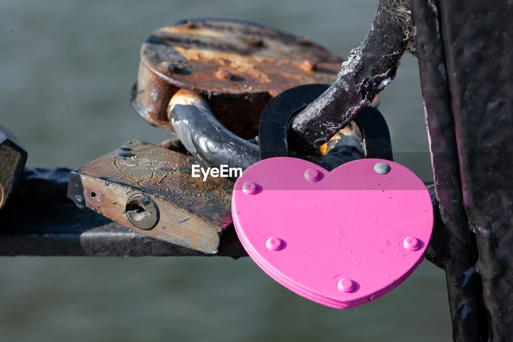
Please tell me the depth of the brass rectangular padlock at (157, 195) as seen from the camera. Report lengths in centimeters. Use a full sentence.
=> The distance between the lens and the brass rectangular padlock at (157, 195) is 30.7 centimeters.
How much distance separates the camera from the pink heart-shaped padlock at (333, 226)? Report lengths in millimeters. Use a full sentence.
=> In this image, the depth of the pink heart-shaped padlock at (333, 226) is roughly 282 millimeters.
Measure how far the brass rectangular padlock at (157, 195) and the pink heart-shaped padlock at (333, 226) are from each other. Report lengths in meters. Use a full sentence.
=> From the brass rectangular padlock at (157, 195) to the pink heart-shaped padlock at (333, 226) it is 0.067 meters.
